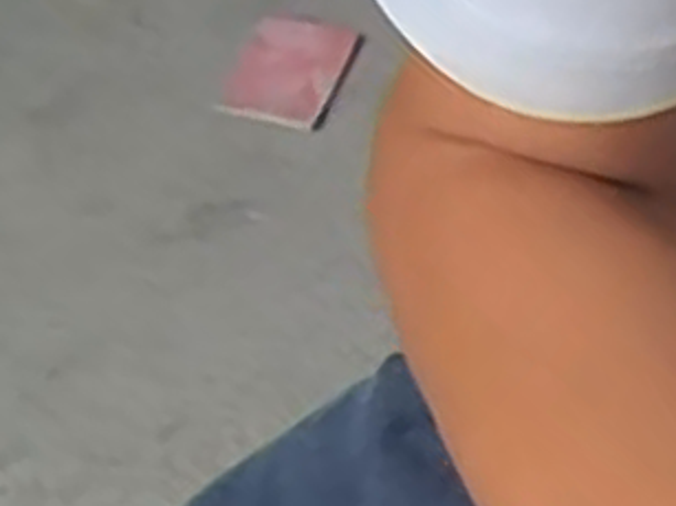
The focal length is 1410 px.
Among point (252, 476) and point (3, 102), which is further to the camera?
point (3, 102)

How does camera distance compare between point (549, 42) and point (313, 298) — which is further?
point (313, 298)

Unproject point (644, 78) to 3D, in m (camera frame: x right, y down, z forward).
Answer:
(0.066, -0.038, 0.302)

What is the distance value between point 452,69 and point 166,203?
638 mm

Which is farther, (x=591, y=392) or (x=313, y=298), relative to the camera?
(x=313, y=298)

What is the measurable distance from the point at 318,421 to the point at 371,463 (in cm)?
4.1

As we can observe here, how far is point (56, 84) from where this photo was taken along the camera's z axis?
1042 mm

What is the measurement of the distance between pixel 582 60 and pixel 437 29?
3.9 centimetres

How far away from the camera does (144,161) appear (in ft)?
3.492

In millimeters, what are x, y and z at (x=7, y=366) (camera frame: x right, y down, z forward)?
(-192, 66, 840)

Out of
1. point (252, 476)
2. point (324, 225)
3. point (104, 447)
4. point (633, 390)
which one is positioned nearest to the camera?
point (633, 390)

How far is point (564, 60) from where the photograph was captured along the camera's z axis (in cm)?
29.6

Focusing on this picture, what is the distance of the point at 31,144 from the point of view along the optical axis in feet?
3.284

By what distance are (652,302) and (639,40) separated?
0.181 ft

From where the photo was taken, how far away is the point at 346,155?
0.966 meters

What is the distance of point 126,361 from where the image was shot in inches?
32.60

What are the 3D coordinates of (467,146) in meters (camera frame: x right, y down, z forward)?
(0.031, -0.025, 0.333)

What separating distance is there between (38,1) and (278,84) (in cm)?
20.6

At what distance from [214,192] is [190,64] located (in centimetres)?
23.4

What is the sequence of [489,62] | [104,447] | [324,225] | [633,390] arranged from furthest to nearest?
[324,225] > [104,447] > [489,62] > [633,390]

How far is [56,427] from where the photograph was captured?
807mm

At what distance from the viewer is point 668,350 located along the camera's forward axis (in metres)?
0.284

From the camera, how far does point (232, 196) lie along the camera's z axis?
0.934 metres
